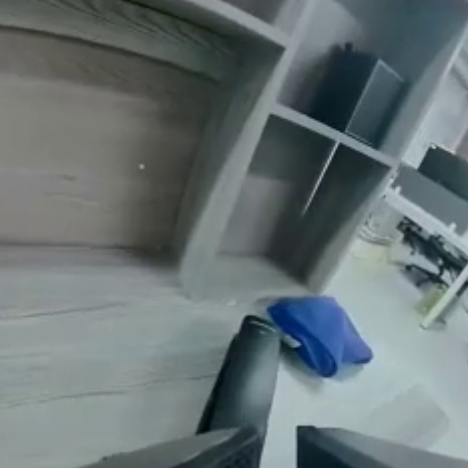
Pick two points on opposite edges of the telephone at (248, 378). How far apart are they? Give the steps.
Real size ≈ 5.8 cm
Opposite edges: (220, 372), (277, 385)
Size in the image = sqrt((277 - 220)^2 + (385 - 372)^2) = 58 px
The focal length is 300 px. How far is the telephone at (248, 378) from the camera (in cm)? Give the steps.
Depth = focal length * real size / size in the image = 300 * 5.8 / 58 = 30.0 cm
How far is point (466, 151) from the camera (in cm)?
424.1
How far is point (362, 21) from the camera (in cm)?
39.3
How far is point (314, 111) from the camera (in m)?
0.459
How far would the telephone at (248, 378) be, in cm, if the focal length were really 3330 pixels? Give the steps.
Depth = focal length * real size / size in the image = 3330 * 5.8 / 58 = 333.0 cm
